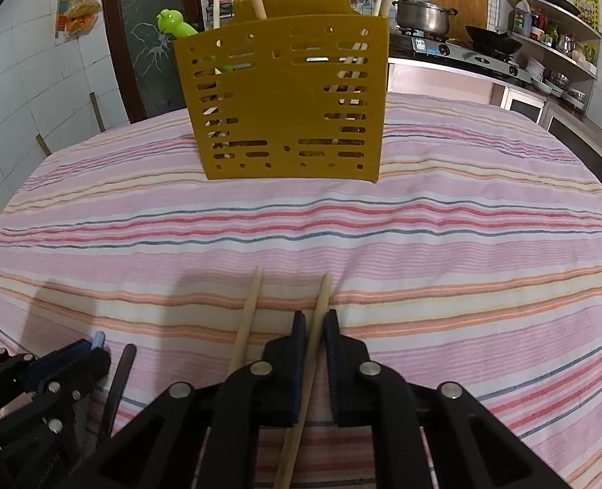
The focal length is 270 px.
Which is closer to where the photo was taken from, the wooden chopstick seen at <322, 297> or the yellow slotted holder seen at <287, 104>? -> The wooden chopstick
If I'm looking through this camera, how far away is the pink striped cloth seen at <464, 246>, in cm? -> 14.9 centimeters
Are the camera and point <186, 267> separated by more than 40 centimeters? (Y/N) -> N
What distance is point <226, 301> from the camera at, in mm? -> 138 millimeters
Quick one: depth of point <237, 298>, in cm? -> 13.9 centimeters
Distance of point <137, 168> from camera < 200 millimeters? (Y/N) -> N
